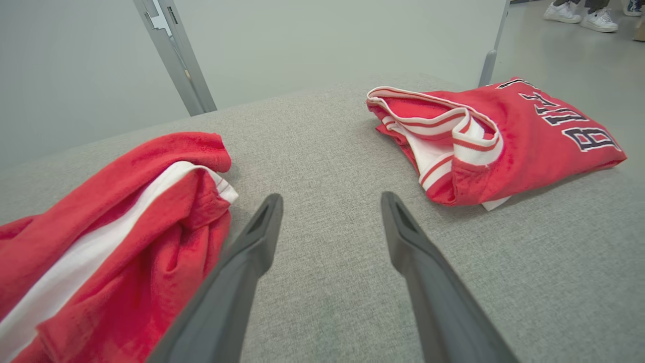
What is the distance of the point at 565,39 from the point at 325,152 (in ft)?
8.434

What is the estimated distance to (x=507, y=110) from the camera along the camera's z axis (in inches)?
8.93

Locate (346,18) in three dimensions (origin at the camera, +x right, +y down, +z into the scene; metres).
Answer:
(0.071, -0.444, 0.660)

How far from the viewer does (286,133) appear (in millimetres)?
299

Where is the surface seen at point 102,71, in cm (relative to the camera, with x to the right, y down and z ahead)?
(-51.4, -26.1, 55.7)

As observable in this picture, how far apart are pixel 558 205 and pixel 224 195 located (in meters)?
0.259

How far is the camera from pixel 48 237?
0.477ft

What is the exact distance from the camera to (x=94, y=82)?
0.565 meters

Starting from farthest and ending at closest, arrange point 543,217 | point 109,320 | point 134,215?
point 543,217, point 134,215, point 109,320

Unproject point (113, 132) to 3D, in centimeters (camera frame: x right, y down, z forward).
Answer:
(-55.5, -13.2, 64.3)

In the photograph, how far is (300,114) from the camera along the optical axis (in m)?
0.341

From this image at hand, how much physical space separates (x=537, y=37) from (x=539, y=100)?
241.4 centimetres

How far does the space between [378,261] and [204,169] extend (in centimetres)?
13.4

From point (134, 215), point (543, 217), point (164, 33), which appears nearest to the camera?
point (134, 215)

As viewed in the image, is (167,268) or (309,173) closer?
(167,268)

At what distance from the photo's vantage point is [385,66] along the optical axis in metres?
0.782

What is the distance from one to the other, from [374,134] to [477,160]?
12.9cm

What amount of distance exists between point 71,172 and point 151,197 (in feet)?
0.825

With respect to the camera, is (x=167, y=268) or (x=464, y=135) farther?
(x=464, y=135)

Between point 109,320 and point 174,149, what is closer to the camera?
point 109,320

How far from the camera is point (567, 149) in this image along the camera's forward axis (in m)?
0.200

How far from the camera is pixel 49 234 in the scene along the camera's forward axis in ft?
0.481

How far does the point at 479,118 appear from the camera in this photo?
21.4cm
